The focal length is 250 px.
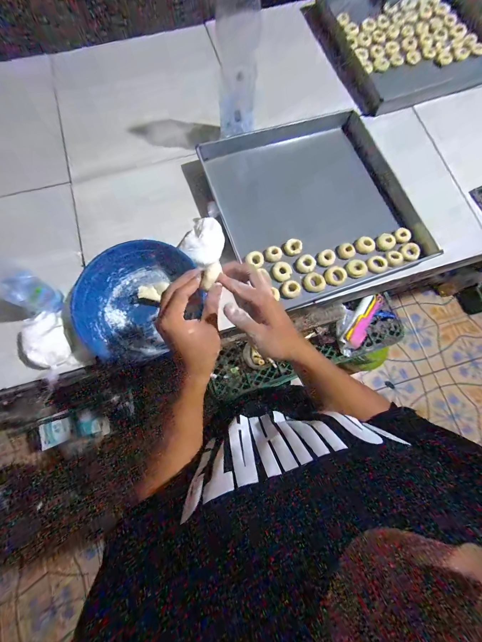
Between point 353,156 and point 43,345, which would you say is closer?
point 43,345

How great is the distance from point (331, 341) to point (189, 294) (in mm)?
534

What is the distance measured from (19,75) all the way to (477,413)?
2.311 metres

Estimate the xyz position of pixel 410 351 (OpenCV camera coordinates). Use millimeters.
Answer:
(998, 182, 1485)

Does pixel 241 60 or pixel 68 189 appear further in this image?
pixel 241 60

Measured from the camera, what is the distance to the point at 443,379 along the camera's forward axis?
150.9cm

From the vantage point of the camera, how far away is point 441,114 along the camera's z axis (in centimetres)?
105.9

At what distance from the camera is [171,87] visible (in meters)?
0.636

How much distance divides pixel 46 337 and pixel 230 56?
1.002 meters

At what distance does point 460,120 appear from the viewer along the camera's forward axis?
1.083 meters

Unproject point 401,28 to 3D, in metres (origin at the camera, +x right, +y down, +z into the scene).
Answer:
(0.494, -0.899, 0.775)

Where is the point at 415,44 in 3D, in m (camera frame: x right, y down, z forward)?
(0.529, -0.837, 0.763)

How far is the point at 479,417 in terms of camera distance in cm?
146.5

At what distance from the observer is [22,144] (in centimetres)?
54.5

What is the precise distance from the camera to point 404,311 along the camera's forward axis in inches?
58.15

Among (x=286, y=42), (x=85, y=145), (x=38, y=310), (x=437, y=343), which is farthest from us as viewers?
(x=437, y=343)

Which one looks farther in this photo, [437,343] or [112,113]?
[437,343]

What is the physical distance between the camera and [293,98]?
34.18 inches

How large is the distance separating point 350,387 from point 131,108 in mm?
820

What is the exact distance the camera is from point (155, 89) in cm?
63.1

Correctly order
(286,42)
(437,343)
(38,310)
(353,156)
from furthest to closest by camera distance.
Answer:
(437,343) > (286,42) > (353,156) > (38,310)

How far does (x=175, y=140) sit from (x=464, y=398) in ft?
6.411

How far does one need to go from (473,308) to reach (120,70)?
6.901 feet
